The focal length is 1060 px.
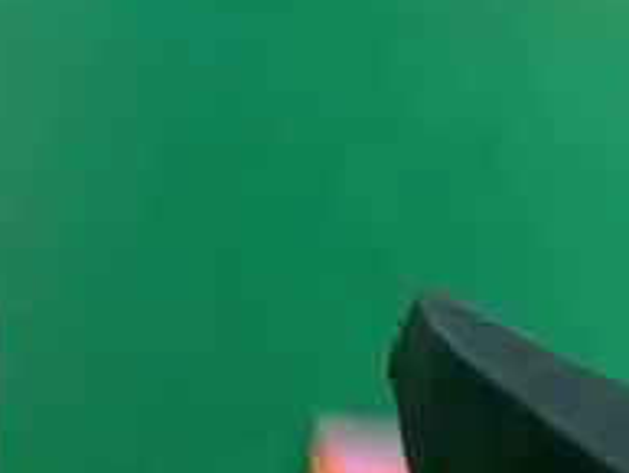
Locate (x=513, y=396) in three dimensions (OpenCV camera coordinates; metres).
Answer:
(0.014, 0.012, 0.085)

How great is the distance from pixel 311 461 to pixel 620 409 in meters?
0.171

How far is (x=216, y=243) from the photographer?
25.2 centimetres

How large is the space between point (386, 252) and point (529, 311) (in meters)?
0.036

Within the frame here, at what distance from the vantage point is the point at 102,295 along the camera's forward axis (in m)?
0.244

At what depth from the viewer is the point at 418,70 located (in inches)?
10.60

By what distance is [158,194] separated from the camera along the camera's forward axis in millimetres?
250

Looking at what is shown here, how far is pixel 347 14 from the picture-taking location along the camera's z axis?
0.876 ft

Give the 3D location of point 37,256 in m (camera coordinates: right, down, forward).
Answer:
(-0.065, 0.005, 0.242)

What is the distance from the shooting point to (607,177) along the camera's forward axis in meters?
0.276

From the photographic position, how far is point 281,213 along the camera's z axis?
0.841 ft

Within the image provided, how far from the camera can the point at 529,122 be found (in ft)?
0.897

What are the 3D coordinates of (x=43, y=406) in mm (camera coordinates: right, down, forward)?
(-62, 39, 237)

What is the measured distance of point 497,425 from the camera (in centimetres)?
8.7
